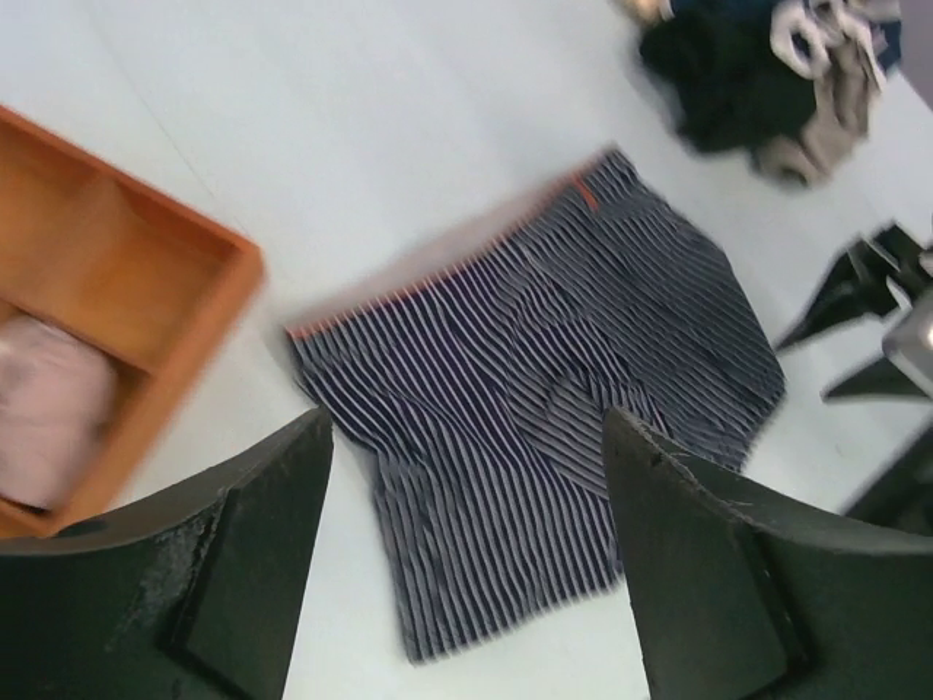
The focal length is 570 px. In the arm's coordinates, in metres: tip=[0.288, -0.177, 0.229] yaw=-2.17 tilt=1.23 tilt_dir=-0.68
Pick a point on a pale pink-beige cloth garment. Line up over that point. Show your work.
Pale pink-beige cloth garment: pixel (56, 379)
Going straight down, the gripper lands at: (392, 497)
Offset right in the picture ≈ -0.175 m
Offset up in the picture ≈ 0.050 m
Picture right, in the arm's axes = (cos(yaw), sin(yaw)) = (cos(-2.17), sin(-2.17)) = (-0.564, -0.826)
Picture up, in the arm's axes = (-sin(yaw), cos(yaw)) = (0.826, -0.564)
Move = offset right × picture right + offset up × picture up = -0.175 × (-0.564, -0.826) + 0.050 × (0.826, -0.564) = (0.140, 0.116) m
Target = tip + move = (0.288, -0.177) + (0.140, 0.116) = (0.428, -0.061) m
Length of the move = √(0.140² + 0.116²) = 0.182 m
Lined up before the move (within 0.02 m)? 0.182 ≥ 0.02, so no
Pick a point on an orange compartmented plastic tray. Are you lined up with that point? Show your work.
Orange compartmented plastic tray: pixel (105, 258)
Going straight down, the gripper lands at: (392, 497)
Offset right in the picture ≈ -0.179 m
Offset up in the picture ≈ 0.137 m
Picture right, in the arm's axes = (cos(yaw), sin(yaw)) = (cos(-2.17), sin(-2.17)) = (-0.564, -0.826)
Picture up, in the arm's axes = (-sin(yaw), cos(yaw)) = (0.826, -0.564)
Move = offset right × picture right + offset up × picture up = -0.179 × (-0.564, -0.826) + 0.137 × (0.826, -0.564) = (0.214, 0.071) m
Target = tip + move = (0.288, -0.177) + (0.214, 0.071) = (0.502, -0.106) m
Length of the move = √(0.214² + 0.071²) = 0.225 m
Lined up (within 0.02 m)? 0.225 ≥ 0.02, so no
